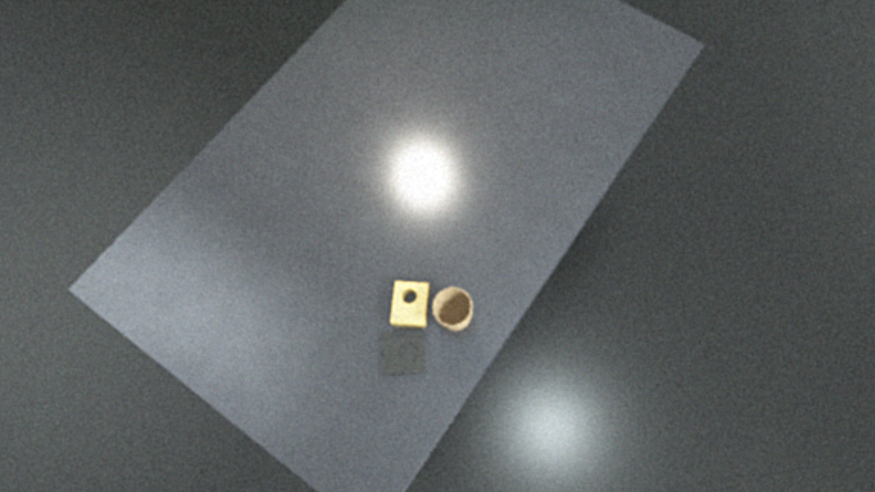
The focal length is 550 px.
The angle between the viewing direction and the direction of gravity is 20 deg.
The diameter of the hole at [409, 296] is 1.4 inches.
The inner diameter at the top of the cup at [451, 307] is 3.0 inches.
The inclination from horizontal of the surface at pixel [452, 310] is 1 deg.
